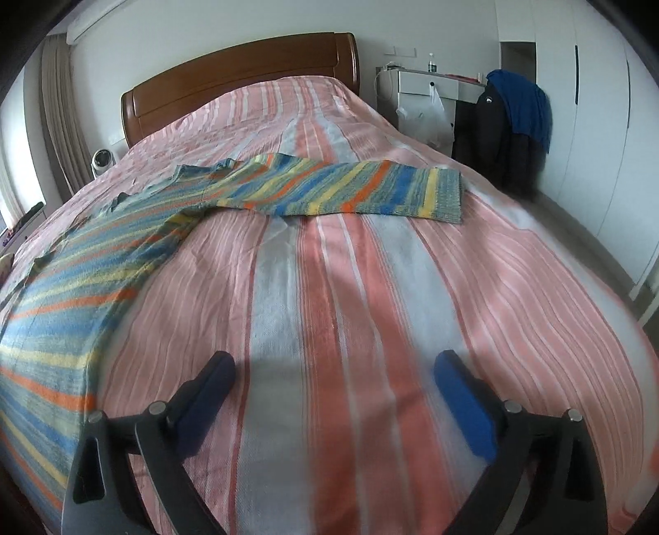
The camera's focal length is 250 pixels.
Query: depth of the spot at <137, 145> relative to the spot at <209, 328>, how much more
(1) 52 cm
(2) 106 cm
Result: 2
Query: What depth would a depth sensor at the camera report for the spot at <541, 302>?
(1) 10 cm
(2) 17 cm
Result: 1
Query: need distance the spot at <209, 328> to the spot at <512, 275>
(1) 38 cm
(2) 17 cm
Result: 2
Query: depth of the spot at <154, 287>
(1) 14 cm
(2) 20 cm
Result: 1
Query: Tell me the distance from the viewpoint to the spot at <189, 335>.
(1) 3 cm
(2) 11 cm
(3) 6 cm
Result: 2
